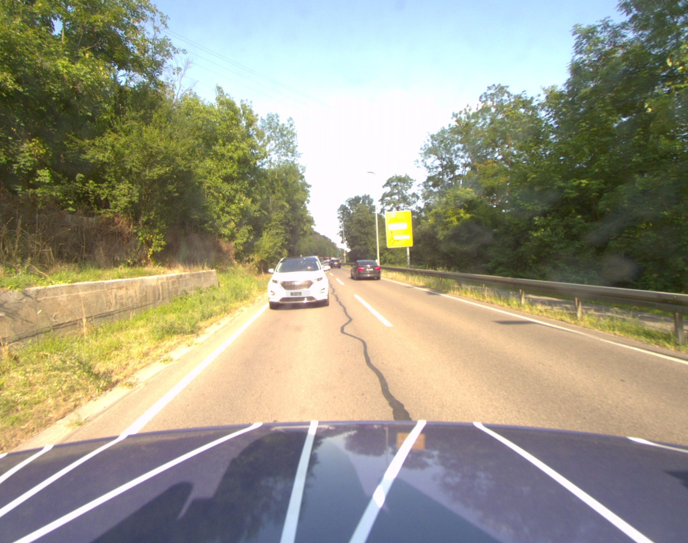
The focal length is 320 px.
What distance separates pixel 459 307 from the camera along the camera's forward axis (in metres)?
10.5

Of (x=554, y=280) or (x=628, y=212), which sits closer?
(x=628, y=212)

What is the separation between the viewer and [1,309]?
14.5 feet

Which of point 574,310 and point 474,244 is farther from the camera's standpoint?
point 474,244

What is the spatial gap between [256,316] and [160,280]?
324cm

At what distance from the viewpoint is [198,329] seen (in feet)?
24.6

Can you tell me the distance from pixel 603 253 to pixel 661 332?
6.65 metres

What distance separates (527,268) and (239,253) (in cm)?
2067

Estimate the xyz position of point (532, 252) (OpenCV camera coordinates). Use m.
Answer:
(7.57, -0.80, 13.77)

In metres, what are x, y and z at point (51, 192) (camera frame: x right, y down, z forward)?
(-9.27, -2.50, 9.14)

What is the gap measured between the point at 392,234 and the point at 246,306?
21985 mm

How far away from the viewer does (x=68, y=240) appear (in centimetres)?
836

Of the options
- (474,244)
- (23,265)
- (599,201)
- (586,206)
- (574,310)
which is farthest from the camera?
(474,244)

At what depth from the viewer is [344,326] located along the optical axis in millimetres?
7824

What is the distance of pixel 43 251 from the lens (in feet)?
24.7

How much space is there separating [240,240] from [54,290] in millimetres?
18033

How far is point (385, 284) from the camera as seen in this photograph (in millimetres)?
19207

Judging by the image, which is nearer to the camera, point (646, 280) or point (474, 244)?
point (646, 280)

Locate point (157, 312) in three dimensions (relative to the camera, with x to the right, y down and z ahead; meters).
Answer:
(-5.22, 1.14, 8.41)

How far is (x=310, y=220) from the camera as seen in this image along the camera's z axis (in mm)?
37488

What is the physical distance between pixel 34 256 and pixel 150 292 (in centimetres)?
266

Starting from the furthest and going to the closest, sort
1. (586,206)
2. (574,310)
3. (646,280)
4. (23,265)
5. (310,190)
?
(310,190), (586,206), (646,280), (574,310), (23,265)

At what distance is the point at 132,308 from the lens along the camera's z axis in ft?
25.2
